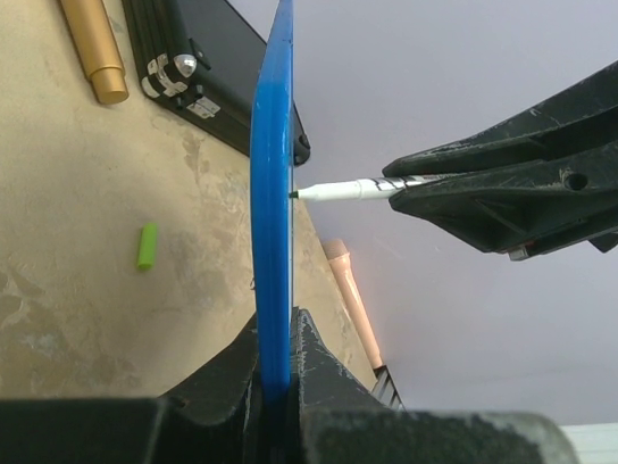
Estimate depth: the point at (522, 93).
0.674 meters

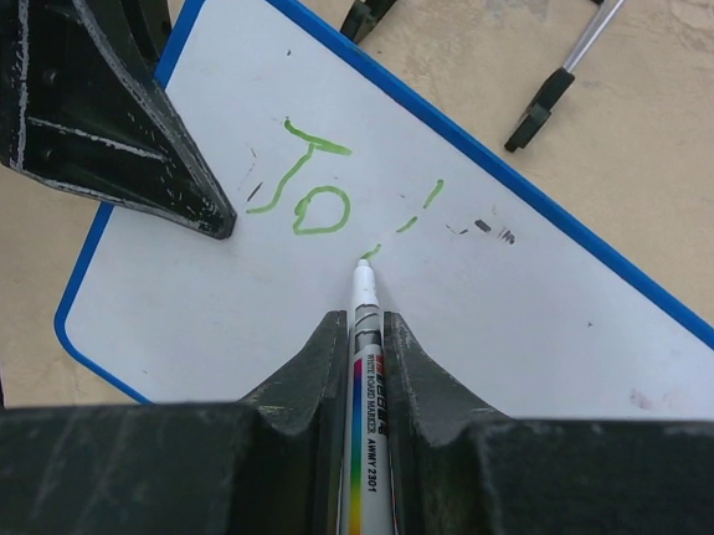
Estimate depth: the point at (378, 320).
0.149 meters

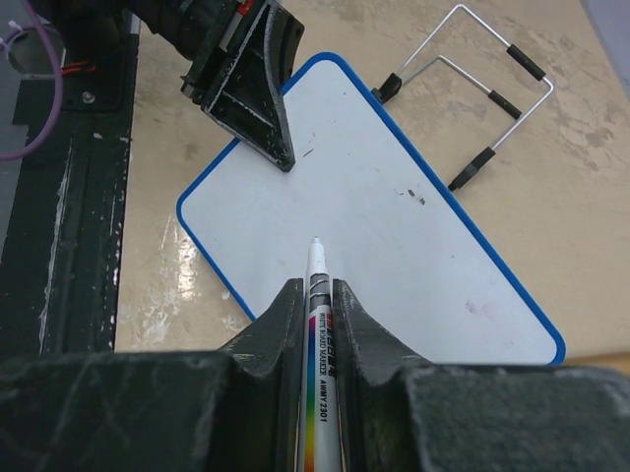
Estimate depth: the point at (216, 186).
0.341 meters

